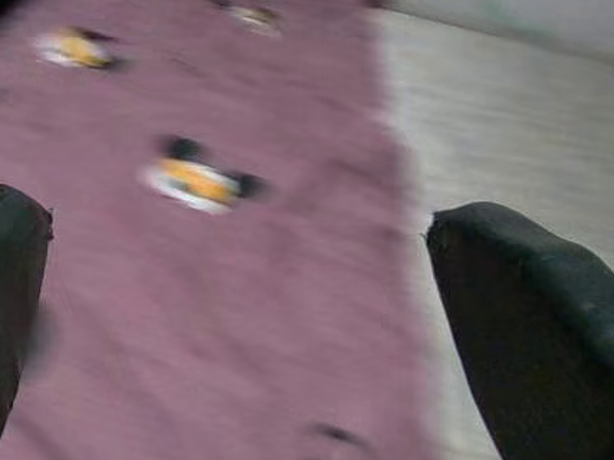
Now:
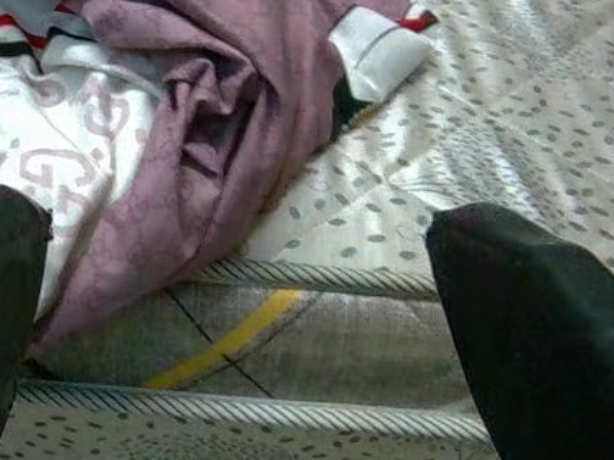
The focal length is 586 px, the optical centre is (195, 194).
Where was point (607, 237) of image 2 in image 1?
out of view
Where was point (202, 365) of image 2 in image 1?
out of view
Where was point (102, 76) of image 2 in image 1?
out of view
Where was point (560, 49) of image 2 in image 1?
out of view
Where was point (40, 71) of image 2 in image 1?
out of view
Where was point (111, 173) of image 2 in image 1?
out of view
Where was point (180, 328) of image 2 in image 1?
out of view
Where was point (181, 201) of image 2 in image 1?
out of view
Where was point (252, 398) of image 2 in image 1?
out of view
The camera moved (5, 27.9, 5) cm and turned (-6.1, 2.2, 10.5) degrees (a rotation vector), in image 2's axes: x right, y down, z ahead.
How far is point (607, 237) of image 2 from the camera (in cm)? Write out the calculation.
Same point in image 1: out of view, so can't triangulate
Depth by eye ≈ 29.9 cm
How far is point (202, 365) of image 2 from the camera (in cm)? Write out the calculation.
Same point in image 1: out of view, so can't triangulate
Depth by eye ≈ 28.0 cm
